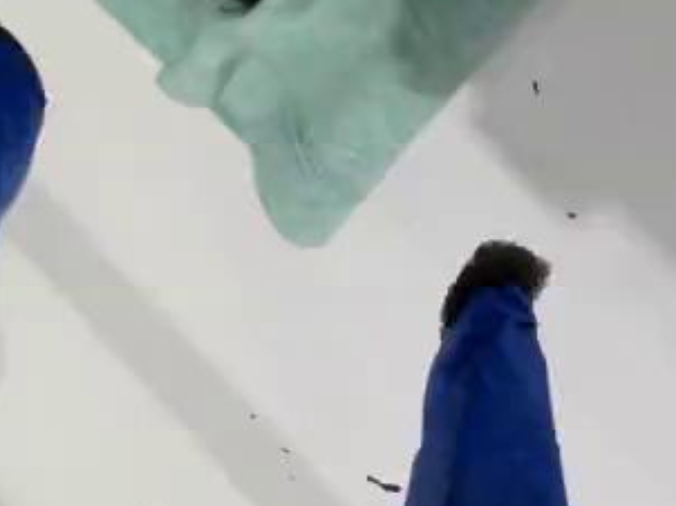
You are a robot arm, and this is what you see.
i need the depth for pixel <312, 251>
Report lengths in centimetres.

Roughly 26.8cm.

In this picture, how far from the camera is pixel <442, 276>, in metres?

Roughly 0.239m.

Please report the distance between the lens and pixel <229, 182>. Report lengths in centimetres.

Roughly 27.6cm.

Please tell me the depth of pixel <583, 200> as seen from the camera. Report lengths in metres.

Roughly 0.207m.

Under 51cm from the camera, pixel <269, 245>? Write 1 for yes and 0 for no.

1

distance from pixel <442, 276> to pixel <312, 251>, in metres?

Roughly 0.041m.

